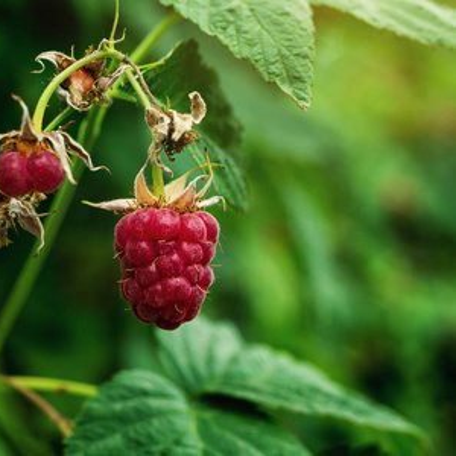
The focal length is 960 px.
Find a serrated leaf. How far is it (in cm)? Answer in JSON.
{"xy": [266, 377], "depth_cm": 17.7}
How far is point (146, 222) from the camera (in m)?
0.13
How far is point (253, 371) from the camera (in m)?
0.18
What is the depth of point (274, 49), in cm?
13.3
